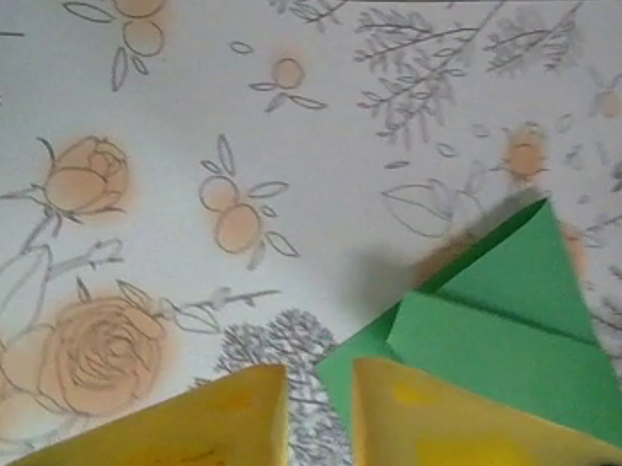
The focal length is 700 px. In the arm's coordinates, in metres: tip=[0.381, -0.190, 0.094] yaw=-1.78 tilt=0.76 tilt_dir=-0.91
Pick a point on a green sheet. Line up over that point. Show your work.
Green sheet: pixel (553, 376)
Where the gripper would land: (144, 324)
Offset right in the picture ≈ 0.133 m
Offset up in the picture ≈ -0.029 m
Picture right, in the arm's axes = (cos(yaw), sin(yaw)) = (cos(-1.78), sin(-1.78)) = (-0.208, -0.978)
Picture up, in the arm's axes = (-sin(yaw), cos(yaw)) = (0.978, -0.208)
Move = offset right * picture right + offset up * picture up = 0.133 * (-0.208, -0.978) + (-0.029) * (0.978, -0.208) = (-0.056, -0.124) m
Goal = tip + move = (0.381, -0.190) + (-0.056, -0.124) = (0.325, -0.314) m
Distance to move = sqrt((-0.056)^2 + (-0.124)^2) = 0.136 m
Already lined up (within 0.02 m)? 0.136 >= 0.02, so no
